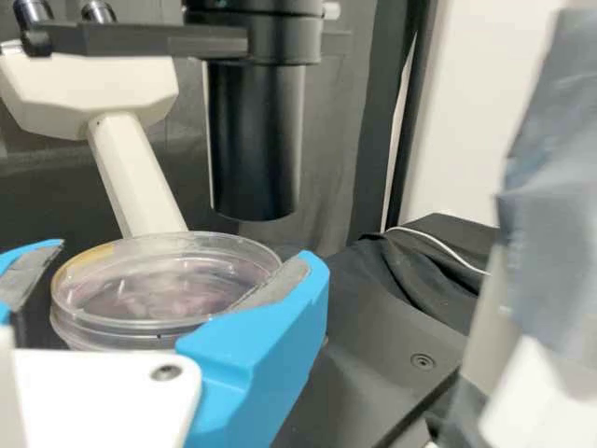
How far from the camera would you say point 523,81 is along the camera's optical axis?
717 mm

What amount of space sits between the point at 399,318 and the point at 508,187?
0.565 feet

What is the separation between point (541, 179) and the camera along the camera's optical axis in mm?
83

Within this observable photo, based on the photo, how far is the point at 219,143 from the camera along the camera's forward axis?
18.1 cm

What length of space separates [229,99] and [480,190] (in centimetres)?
74.4

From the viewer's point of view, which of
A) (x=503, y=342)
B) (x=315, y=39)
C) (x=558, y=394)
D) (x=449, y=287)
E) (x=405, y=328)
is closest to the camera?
(x=558, y=394)

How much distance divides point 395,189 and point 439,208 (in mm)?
101

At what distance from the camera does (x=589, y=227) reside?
0.068m

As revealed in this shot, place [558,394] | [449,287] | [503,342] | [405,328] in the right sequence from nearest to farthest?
[558,394] < [503,342] < [405,328] < [449,287]

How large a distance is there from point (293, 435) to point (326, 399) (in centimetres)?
2.5

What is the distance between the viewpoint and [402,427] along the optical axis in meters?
0.195

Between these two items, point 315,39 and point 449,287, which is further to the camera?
point 449,287

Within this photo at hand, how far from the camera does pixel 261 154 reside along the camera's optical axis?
17.8 cm

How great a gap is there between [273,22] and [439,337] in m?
0.188

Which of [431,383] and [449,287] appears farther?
[449,287]

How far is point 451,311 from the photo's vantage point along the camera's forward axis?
565 millimetres

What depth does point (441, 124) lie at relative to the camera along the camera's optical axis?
83.8 centimetres

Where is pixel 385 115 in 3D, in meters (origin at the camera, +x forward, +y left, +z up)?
(0.856, -0.177, 0.220)

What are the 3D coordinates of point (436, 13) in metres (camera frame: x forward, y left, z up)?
(0.795, -0.258, 0.394)

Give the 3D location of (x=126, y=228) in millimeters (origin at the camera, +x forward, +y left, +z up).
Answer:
(317, 129, -4)

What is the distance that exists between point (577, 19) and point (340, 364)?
0.609 feet

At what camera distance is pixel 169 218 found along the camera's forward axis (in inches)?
12.51

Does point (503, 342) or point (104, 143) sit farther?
point (104, 143)
